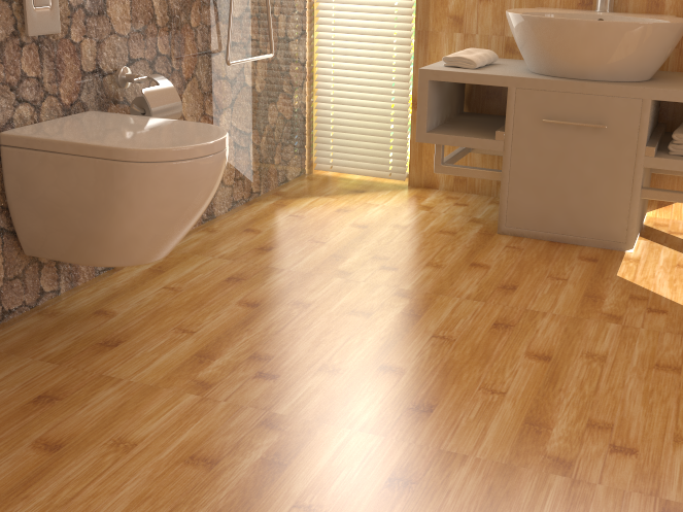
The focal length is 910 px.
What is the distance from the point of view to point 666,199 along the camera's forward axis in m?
3.04

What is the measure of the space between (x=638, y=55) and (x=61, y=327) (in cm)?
198

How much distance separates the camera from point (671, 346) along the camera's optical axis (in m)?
2.38

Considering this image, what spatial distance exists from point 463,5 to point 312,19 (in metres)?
0.65

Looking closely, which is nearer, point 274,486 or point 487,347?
point 274,486

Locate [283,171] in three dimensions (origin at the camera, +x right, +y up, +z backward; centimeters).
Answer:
(-24, 35, -380)

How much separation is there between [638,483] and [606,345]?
0.66 metres

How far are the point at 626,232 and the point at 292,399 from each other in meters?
1.55

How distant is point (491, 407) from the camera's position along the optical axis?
2057mm

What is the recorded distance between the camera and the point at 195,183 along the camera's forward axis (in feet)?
7.40

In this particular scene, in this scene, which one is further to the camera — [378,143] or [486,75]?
[378,143]

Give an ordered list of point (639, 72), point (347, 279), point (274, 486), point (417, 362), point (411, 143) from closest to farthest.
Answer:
point (274, 486)
point (417, 362)
point (347, 279)
point (639, 72)
point (411, 143)

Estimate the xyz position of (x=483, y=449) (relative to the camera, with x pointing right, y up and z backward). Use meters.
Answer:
(0.29, -0.40, -1.89)

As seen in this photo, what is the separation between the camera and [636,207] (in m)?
3.06

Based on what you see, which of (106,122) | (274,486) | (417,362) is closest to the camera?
(274,486)

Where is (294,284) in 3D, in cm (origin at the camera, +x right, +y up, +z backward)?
(-14, -9, -277)

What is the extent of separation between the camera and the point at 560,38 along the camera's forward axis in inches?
118

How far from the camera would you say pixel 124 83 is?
271 centimetres

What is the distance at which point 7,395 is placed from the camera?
2.09 metres

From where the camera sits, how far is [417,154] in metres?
3.85

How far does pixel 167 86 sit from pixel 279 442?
4.15 ft

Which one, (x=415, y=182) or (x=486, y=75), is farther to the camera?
(x=415, y=182)

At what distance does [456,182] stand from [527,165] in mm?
672
